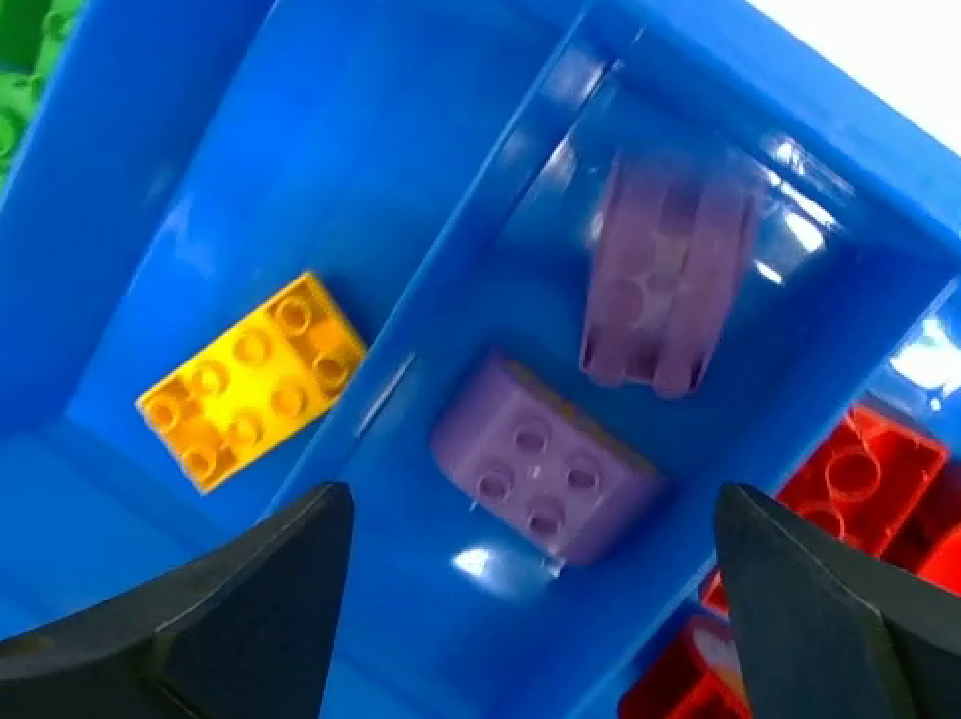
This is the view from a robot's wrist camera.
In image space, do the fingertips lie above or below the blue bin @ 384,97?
Below
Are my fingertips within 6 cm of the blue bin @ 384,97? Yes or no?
No
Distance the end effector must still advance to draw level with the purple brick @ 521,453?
3.6 cm
